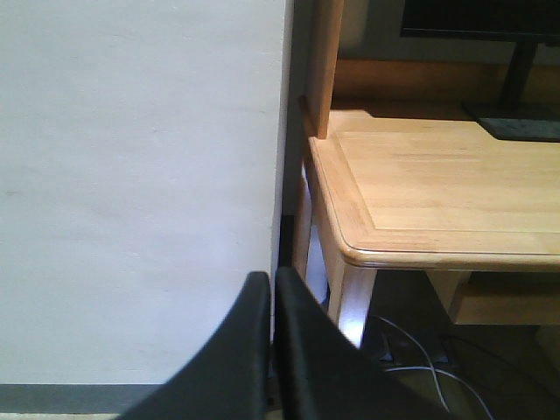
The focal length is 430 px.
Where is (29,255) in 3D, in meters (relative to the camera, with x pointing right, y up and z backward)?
(-0.447, -0.119, -0.812)

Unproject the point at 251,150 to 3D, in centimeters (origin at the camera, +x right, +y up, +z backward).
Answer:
(-3.1, 6.9, -71.6)

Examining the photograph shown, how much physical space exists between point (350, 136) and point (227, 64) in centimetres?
23.8

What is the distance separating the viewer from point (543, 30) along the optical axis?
70.5cm

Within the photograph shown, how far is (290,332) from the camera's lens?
0.285 feet

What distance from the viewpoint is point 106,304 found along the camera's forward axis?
0.778 metres

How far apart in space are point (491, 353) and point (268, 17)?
1176mm

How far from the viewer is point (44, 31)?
610 mm

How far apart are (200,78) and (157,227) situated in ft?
0.963

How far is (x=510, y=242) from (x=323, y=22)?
0.410 meters

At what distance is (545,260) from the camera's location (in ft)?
1.536

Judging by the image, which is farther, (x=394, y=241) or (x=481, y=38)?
(x=481, y=38)

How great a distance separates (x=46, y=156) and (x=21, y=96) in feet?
0.330

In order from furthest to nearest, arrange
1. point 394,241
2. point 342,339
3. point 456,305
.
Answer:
point 456,305 → point 394,241 → point 342,339

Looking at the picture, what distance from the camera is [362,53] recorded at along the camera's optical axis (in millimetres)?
879

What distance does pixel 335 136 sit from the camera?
0.734 m

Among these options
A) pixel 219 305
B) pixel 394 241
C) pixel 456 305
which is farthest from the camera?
pixel 219 305

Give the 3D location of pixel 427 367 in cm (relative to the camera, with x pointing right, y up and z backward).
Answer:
(43.6, -48.8, -121.3)

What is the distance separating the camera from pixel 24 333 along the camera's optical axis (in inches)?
35.90

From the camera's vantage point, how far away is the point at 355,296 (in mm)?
521

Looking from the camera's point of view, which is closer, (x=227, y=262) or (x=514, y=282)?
(x=514, y=282)

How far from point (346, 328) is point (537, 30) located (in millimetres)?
571

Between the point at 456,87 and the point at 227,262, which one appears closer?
the point at 227,262
